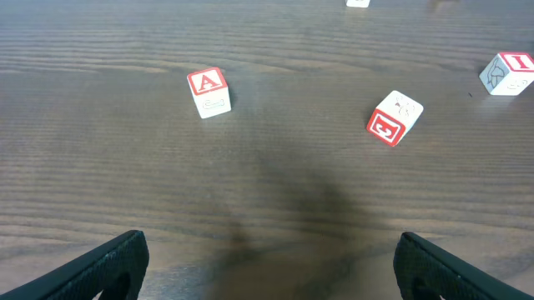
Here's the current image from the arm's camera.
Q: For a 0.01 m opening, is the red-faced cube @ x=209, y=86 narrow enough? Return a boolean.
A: false
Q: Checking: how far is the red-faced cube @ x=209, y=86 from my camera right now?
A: 9.3 in
